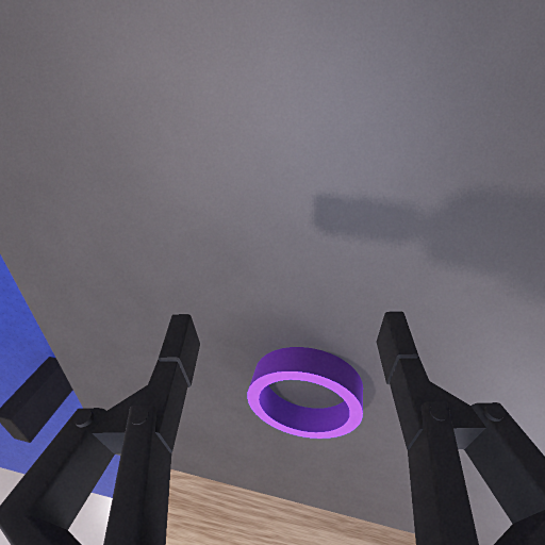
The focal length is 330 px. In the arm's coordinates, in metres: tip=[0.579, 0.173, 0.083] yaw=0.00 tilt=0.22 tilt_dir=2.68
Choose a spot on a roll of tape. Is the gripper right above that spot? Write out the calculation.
Roll of tape: at (311, 370)
Going straight down, the gripper lands at: (317, 218)
Error right in the image ~ 0.003 m
Error up in the image ~ -0.113 m
Image right, in the arm's axes = (cos(yaw), sin(yaw)) = (cos(0.00), sin(0.00)) = (1.000, 0.000)
Image up, in the arm's axes = (-sin(yaw), cos(yaw)) = (0.000, 1.000)
Move = error right * image right + error up * image up = 0.003 * (1.000, 0.000) + (-0.113) * (0.000, 1.000) = (0.003, -0.113) m
New position = tip + move = (0.579, 0.173) + (0.003, -0.113) = (0.582, 0.060) m
Length of the move = sqrt(0.003**2 + (-0.113)**2) = 0.113 m
Lined up (within 0.02 m)? 0.113 >= 0.02, so no
